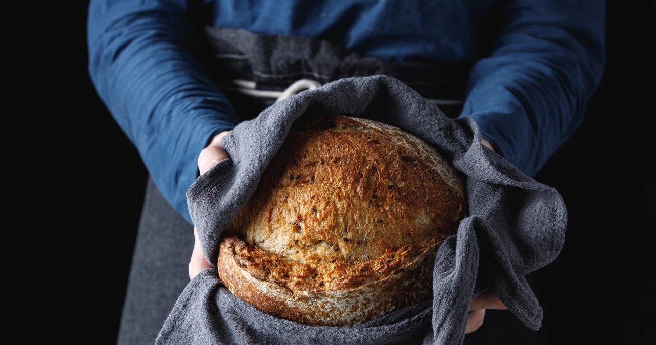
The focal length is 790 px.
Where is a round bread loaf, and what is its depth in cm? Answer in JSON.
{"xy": [342, 224], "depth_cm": 69.7}
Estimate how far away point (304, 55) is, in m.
0.962
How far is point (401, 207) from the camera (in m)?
0.705
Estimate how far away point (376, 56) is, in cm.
96.3
